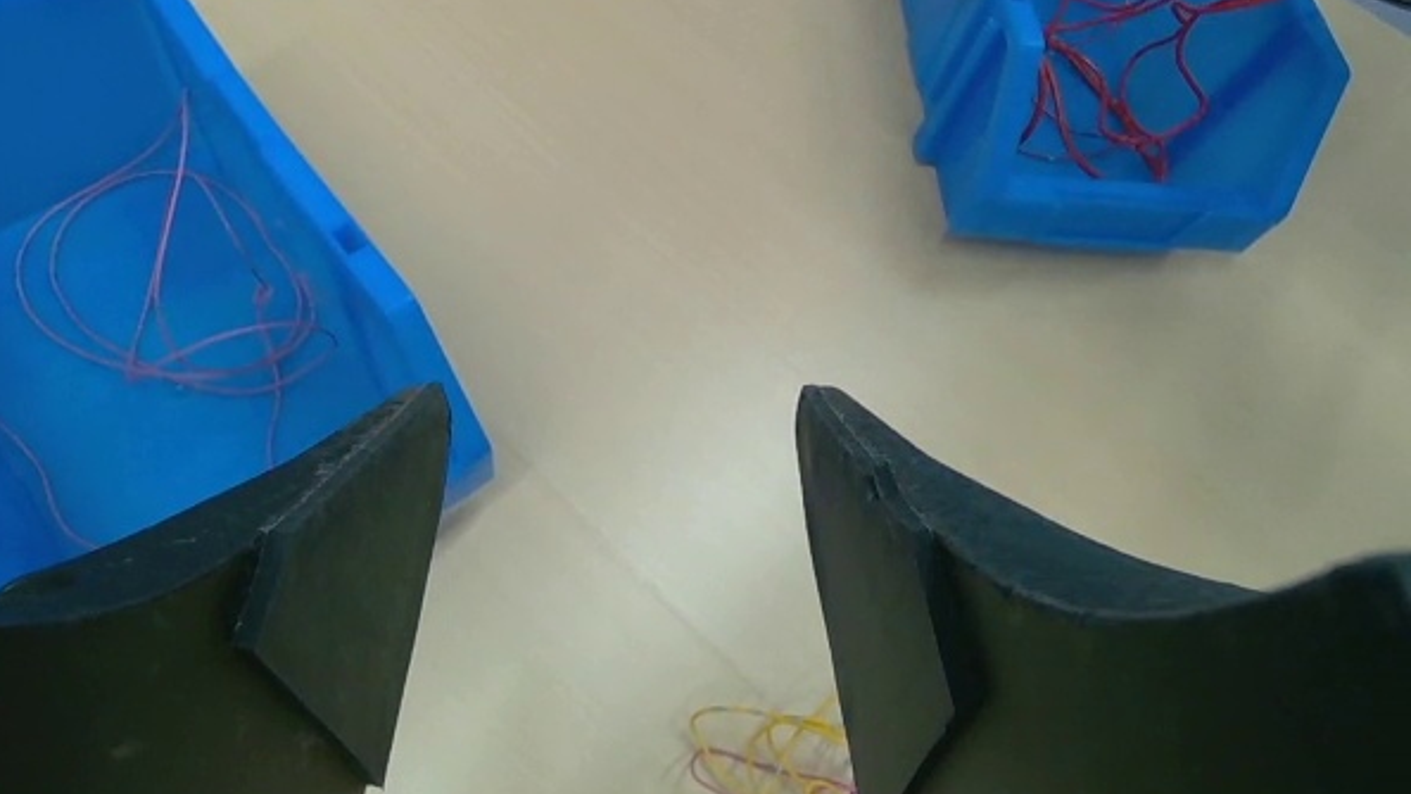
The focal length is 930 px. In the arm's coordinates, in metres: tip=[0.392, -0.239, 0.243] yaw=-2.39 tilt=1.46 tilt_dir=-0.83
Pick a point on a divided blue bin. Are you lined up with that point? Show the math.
Divided blue bin: pixel (41, 67)
Going straight down, the gripper lands at: (578, 681)
Gap right in the picture ≈ -0.218 m
Gap up in the picture ≈ 0.202 m
Picture right, in the arm's axes = (cos(yaw), sin(yaw)) = (cos(-2.39), sin(-2.39)) = (-0.731, -0.683)
Picture up, in the arm's axes = (-sin(yaw), cos(yaw)) = (0.683, -0.731)
Move = gap right × picture right + gap up × picture up = -0.218 × (-0.731, -0.683) + 0.202 × (0.683, -0.731) = (0.297, 0.001) m
Goal = tip + move = (0.392, -0.239) + (0.297, 0.001) = (0.689, -0.238) m
Distance to move = √(0.297² + 0.001²) = 0.297 m
Lined up (within 0.02 m)? 0.297 ≥ 0.02, so no
